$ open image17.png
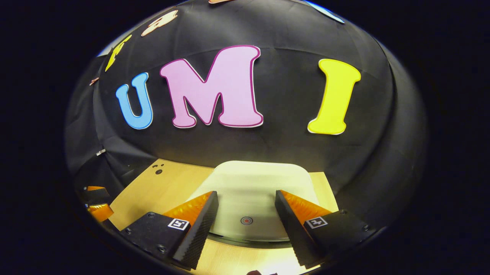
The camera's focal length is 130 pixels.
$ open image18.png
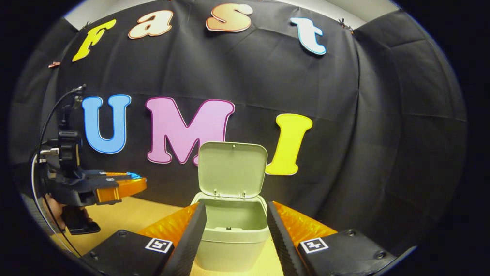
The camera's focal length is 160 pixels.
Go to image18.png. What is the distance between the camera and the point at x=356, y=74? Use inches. 22.3
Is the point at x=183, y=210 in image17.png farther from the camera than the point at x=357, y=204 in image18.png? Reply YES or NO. NO
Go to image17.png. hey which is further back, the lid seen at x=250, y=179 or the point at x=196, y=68 point at x=196, y=68
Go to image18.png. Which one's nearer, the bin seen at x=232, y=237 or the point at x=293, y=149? bin seen at x=232, y=237
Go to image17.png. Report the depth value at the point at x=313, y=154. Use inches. 18.0
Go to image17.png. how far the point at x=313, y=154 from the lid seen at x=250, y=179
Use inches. 14.2
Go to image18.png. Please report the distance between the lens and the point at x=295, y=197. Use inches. 28.3
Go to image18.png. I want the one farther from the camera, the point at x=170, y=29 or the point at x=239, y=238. point at x=170, y=29
